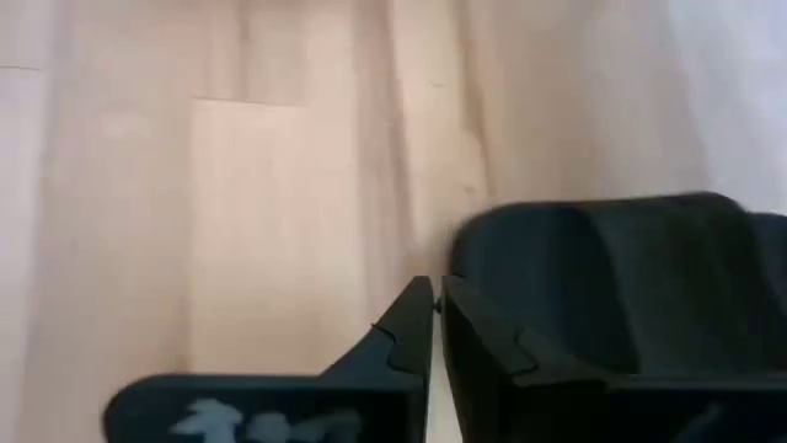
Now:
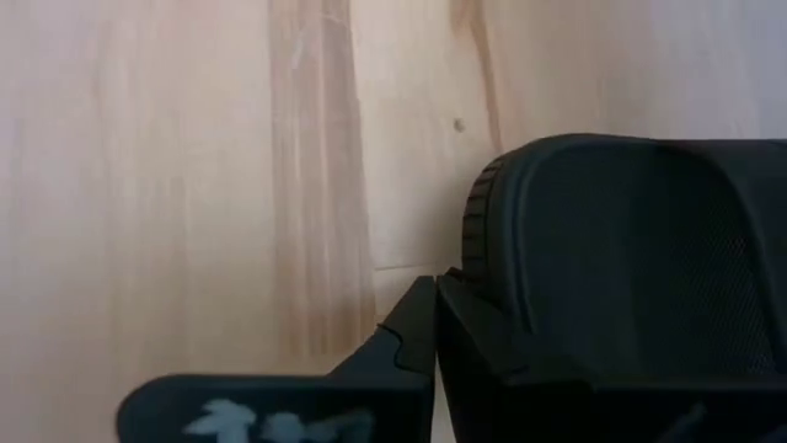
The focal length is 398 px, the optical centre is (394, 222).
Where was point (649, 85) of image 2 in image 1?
[589, 166]
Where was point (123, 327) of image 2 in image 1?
[288, 312]
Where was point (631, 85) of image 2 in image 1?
[577, 166]
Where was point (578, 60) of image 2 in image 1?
[542, 151]
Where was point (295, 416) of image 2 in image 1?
on the gripper
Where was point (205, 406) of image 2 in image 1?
on the gripper
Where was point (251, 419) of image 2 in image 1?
on the gripper
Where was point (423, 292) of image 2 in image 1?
on the gripper
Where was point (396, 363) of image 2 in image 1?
on the gripper
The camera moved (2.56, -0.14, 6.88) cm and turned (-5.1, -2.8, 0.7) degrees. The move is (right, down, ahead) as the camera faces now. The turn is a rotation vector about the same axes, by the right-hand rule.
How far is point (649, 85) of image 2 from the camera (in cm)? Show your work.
In image 1: (589, 166)
Lens distortion: small
With the camera's turn undone = (589, 166) rotated by (5.1, 2.8, -0.7) degrees = (616, 125)
Parallax in y = 125 - 85 = 40 px
Pixels from centre = 125 - 222 = -97 px
Depth = (focal length × move down - pixels from centre × move ahead) / parallax = (398 × (-0.14) - (-97) × 6.88) / 40 = (-55.72 - (-667.36)) / 40 = 611.64 / 40 = 15.3 cm
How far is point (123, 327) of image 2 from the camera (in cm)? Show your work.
In image 1: (288, 312)
Lens distortion: small
With the camera's turn undone = (288, 312) rotated by (5.1, 2.8, -0.7) degrees = (311, 276)
Parallax in x = 311 - 123 = 188 px
Pixels from centre = 311 - 394 = -83 px
Depth = (focal length × move right - pixels from centre × move ahead) / parallax = (398 × 2.56 - (-83) × 6.88) / 188 = (1018.88 - (-571.04)) / 188 = 1589.92 / 188 = 8.5 cm
